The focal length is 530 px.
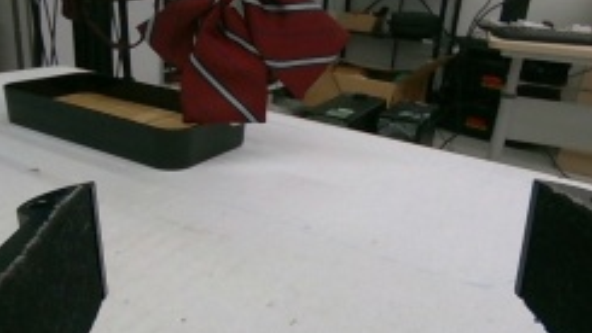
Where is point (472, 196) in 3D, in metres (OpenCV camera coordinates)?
(0.119, 0.021, 0.365)

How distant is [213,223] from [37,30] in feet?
4.17

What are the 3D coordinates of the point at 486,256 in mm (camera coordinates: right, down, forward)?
(101, 48, 285)

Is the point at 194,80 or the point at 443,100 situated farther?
the point at 443,100

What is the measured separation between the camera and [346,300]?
0.23 meters

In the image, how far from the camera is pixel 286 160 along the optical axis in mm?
400

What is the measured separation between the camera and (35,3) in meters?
1.33

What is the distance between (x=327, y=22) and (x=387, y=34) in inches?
107.49

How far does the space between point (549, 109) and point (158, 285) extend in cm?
178.6

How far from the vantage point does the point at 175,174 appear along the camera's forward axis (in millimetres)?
353

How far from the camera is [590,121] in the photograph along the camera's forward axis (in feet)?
5.75

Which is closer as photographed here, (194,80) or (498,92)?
(194,80)

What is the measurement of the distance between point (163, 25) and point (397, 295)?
23.6 cm

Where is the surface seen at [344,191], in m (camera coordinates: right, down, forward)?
(0.031, 0.017, 0.351)

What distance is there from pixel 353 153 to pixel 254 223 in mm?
156

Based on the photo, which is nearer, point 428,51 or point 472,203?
point 472,203

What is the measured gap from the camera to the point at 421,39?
292.4 cm

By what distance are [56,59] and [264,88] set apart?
118.9 cm

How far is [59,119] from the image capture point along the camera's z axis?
1.305ft

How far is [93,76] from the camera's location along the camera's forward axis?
49.9 centimetres

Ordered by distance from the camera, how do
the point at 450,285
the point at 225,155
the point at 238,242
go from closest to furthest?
the point at 450,285, the point at 238,242, the point at 225,155

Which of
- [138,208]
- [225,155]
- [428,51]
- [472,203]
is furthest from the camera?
[428,51]

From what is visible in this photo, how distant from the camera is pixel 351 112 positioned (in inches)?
69.18
